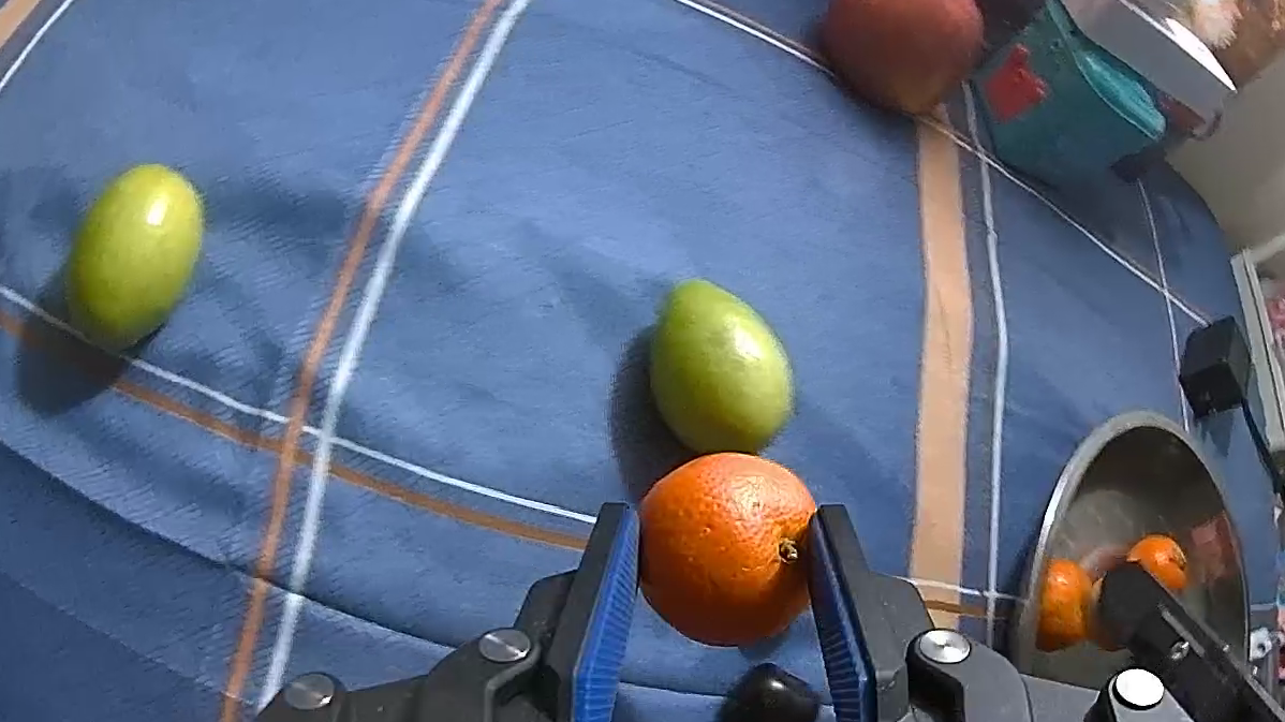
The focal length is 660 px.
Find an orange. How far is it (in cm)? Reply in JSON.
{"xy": [724, 524], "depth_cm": 11.6}
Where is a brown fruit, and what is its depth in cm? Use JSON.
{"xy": [903, 30], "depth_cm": 25.7}
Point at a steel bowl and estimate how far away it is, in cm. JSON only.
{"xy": [1135, 481], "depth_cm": 28.7}
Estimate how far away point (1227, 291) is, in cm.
46.6
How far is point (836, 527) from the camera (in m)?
0.111
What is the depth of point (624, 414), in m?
0.193
